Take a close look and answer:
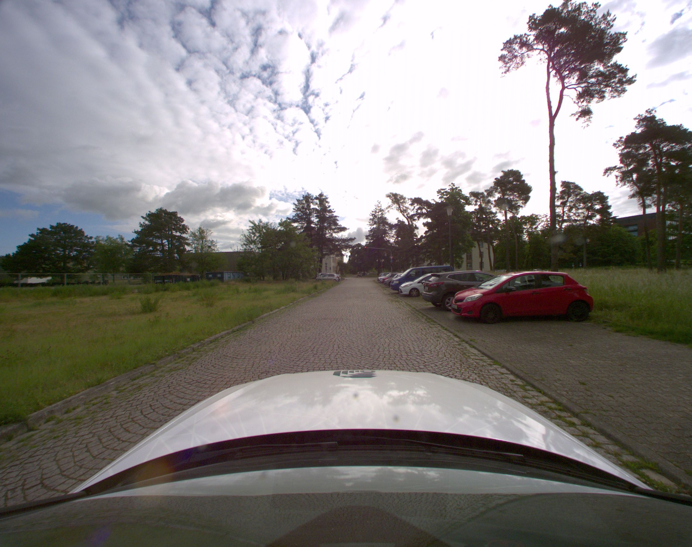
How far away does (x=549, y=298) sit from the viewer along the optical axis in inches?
299

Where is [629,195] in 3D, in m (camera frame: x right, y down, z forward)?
(41.13, -11.06, 38.18)

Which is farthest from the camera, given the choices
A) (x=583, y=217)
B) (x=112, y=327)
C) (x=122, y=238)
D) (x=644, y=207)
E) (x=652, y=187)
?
(x=122, y=238)

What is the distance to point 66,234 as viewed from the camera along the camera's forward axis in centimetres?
7099

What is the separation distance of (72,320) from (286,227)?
32939 mm

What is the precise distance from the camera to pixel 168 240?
64.1 metres

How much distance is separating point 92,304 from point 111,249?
230 ft

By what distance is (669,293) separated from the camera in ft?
21.0

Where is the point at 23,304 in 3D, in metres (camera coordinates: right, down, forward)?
(-19.72, 1.91, 15.61)

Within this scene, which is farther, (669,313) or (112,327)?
(112,327)

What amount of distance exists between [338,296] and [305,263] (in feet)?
83.3

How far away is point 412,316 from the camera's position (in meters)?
9.24

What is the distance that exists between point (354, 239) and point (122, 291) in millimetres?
48905

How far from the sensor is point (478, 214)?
6773 cm

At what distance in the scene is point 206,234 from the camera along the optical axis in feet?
223

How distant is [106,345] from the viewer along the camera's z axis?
5.81 metres

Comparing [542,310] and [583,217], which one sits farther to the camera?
[583,217]

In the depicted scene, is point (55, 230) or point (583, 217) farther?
point (55, 230)

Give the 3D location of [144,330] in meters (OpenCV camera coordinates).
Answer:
(-5.76, 1.61, 7.23)

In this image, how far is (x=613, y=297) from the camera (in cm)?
835

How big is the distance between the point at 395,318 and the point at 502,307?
3209 mm

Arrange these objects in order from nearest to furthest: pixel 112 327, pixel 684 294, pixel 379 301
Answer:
pixel 684 294, pixel 112 327, pixel 379 301

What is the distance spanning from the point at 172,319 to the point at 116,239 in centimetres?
8504
